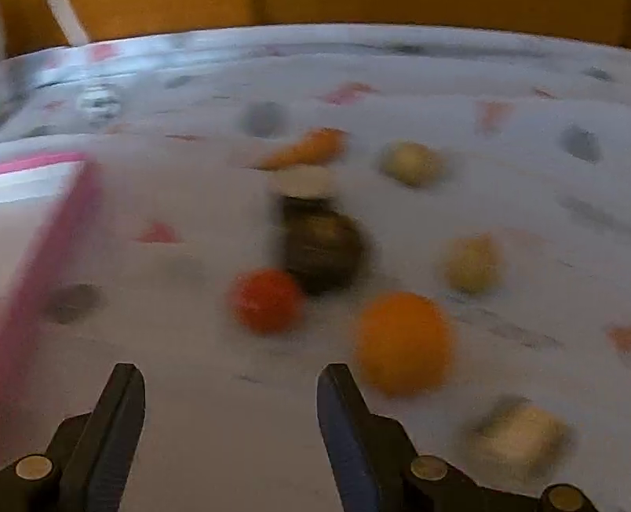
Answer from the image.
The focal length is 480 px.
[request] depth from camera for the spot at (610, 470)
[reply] 15.5 cm
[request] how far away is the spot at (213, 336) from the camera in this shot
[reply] 21.2 cm
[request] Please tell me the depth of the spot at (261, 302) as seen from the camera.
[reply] 20.4 cm
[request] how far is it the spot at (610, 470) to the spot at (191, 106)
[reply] 37.2 cm
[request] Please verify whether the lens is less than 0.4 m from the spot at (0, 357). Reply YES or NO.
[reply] YES
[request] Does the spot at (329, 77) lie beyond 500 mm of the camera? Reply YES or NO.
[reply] NO
